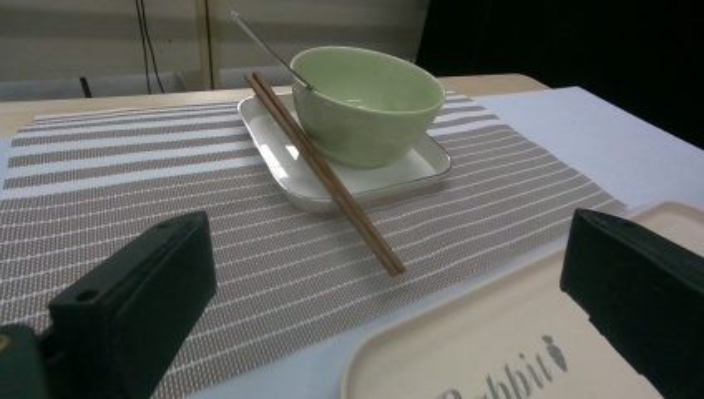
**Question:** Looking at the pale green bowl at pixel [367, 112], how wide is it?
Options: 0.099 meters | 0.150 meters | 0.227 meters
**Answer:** 0.099 meters

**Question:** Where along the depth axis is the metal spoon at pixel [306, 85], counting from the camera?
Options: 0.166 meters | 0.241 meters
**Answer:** 0.241 meters

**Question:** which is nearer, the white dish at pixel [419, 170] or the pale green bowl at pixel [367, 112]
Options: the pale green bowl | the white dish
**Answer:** the pale green bowl

